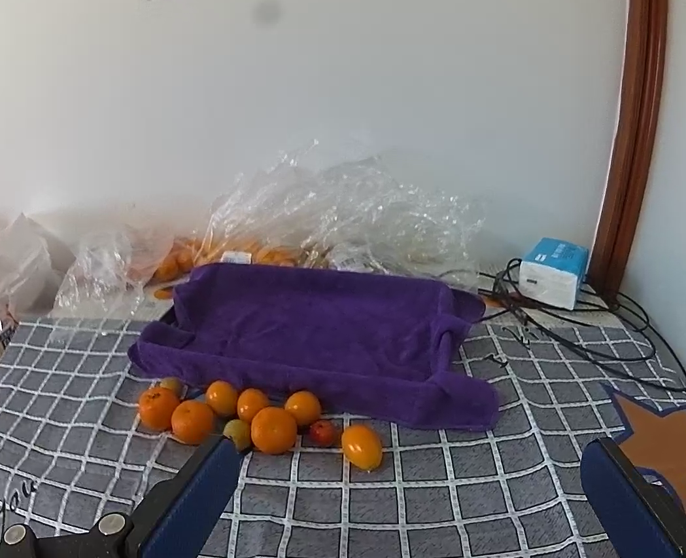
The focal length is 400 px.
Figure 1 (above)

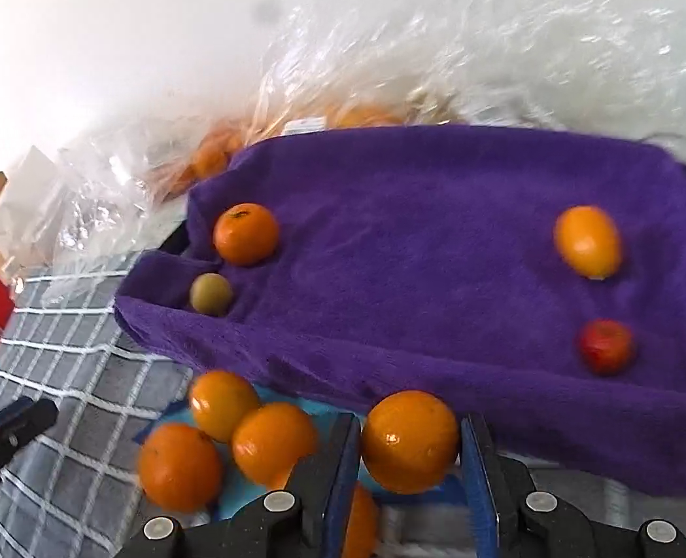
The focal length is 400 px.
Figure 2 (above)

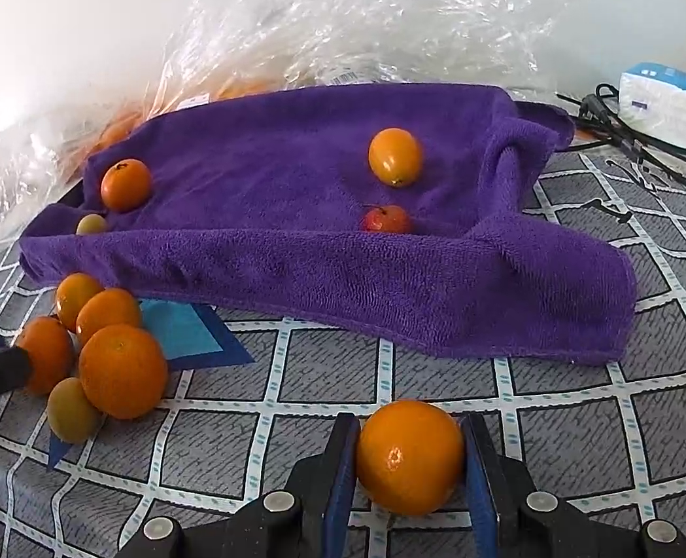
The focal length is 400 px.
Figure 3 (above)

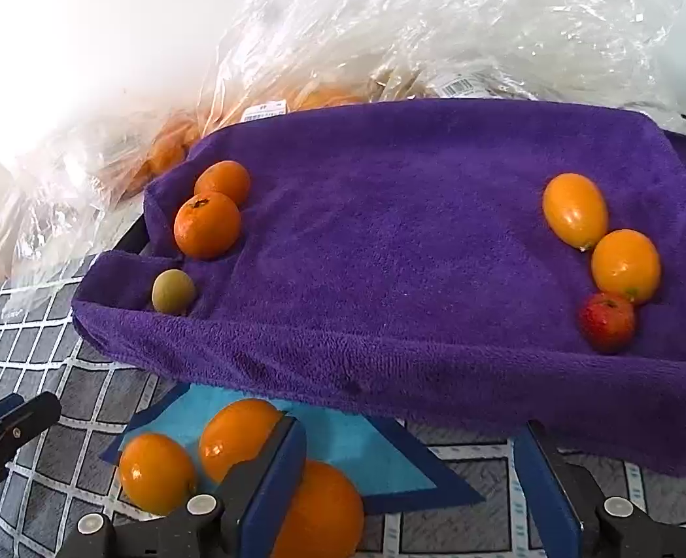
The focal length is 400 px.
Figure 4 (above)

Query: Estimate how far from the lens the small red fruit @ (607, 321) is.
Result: 12.2 centimeters
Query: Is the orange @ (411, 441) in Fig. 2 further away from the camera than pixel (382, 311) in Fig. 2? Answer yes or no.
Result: No
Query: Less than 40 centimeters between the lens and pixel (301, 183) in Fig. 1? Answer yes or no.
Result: No
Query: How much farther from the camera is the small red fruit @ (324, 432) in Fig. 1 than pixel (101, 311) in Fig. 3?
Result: 15.6 centimeters
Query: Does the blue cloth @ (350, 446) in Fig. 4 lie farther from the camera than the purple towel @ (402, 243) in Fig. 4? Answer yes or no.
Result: No
